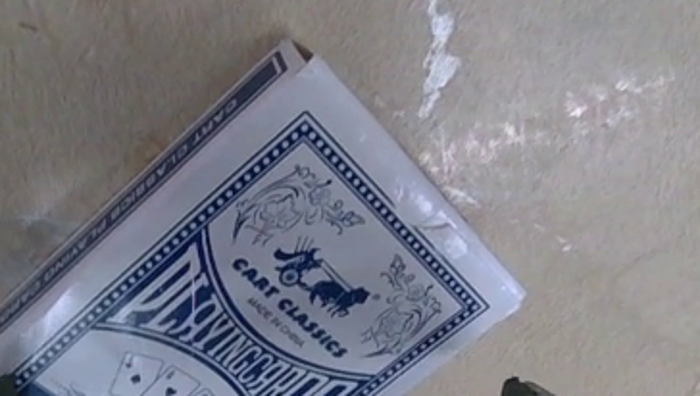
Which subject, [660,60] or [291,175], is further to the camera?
[660,60]

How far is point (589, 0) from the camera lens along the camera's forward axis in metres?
0.157

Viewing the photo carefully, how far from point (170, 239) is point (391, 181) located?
0.128 ft

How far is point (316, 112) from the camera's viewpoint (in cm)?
13.5

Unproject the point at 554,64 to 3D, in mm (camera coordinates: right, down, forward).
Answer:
(38, -25, 161)

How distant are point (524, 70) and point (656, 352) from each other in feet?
0.271

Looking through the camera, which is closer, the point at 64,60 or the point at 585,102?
the point at 64,60

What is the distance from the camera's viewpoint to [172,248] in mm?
139

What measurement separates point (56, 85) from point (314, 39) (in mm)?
46

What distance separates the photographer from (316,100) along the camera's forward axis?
0.134 m

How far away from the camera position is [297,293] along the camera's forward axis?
14.8 centimetres

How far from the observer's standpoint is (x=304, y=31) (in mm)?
148

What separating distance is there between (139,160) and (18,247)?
0.095ft

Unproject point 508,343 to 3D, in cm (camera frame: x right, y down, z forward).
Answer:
(3.6, 3.3, 18.8)

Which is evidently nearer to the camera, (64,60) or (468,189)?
(64,60)

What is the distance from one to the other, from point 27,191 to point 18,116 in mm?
14

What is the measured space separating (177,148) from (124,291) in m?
0.027

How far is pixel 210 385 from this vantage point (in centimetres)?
15.2

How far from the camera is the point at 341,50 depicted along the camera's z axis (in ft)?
0.494

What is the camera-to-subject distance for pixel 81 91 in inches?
5.64

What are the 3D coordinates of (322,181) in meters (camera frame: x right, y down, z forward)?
(-0.005, -0.003, 0.140)
